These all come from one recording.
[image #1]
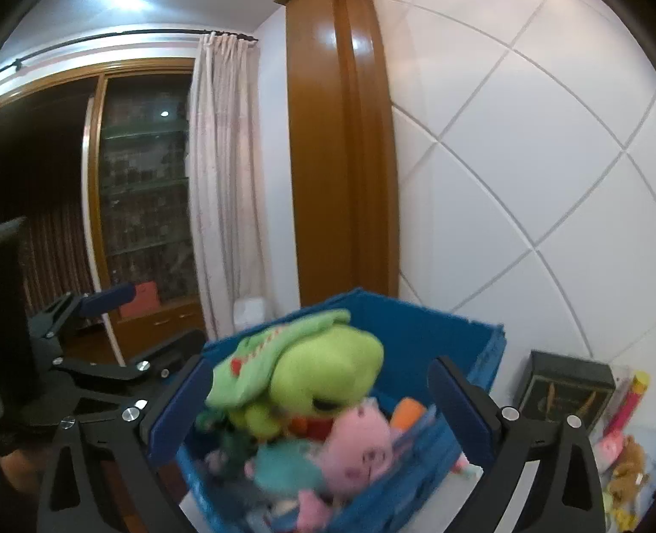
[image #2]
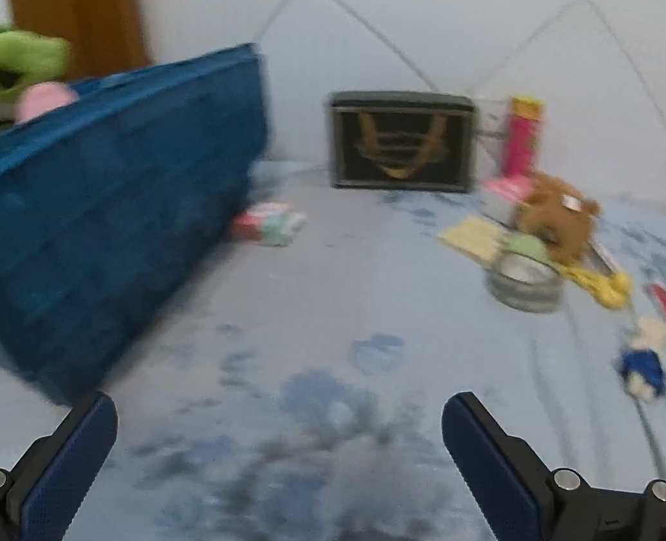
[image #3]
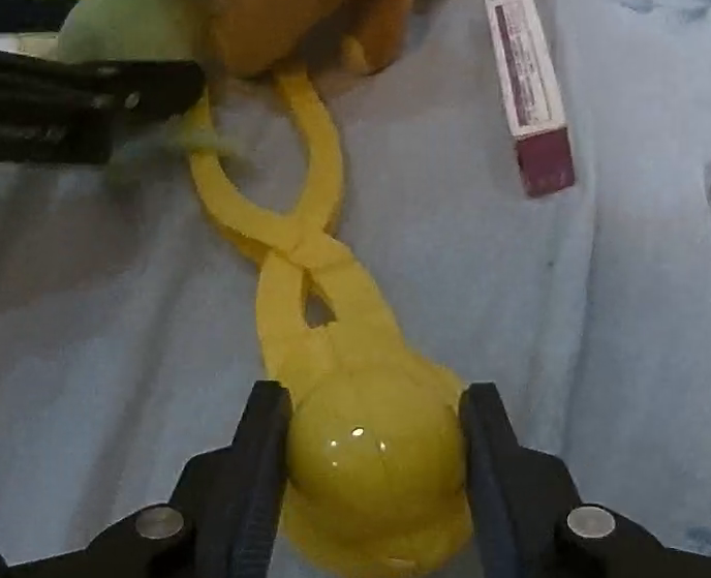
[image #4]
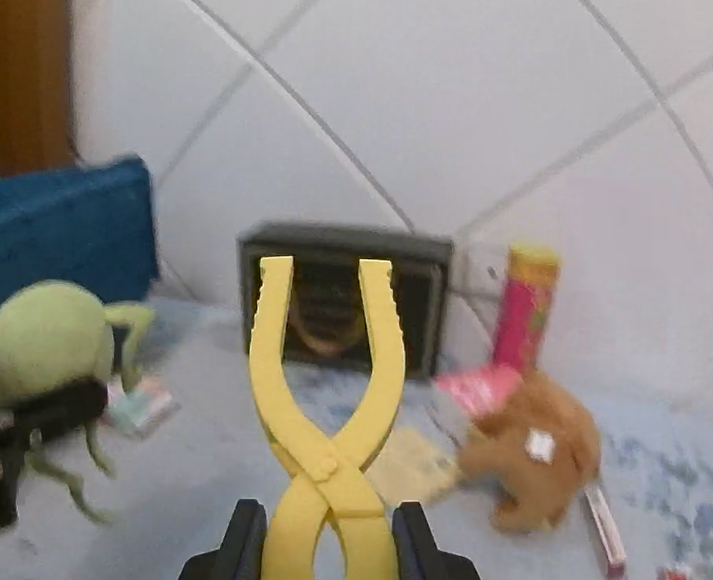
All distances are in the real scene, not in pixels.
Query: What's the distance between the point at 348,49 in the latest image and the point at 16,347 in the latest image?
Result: About 0.660 m
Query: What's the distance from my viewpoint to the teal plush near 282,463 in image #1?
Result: About 0.230 m
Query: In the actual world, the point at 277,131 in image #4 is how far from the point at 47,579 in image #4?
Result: About 0.692 m
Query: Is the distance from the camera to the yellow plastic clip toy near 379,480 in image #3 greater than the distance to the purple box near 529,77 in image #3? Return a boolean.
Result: False
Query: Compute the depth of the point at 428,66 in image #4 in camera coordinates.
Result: About 0.641 m
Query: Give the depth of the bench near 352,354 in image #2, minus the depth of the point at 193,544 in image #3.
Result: 0.365 m
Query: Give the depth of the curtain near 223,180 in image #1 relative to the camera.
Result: About 1.300 m
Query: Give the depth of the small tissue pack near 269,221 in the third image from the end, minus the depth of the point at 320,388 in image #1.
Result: 0.399 m
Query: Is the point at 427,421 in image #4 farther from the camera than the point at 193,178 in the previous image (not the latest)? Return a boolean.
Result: True
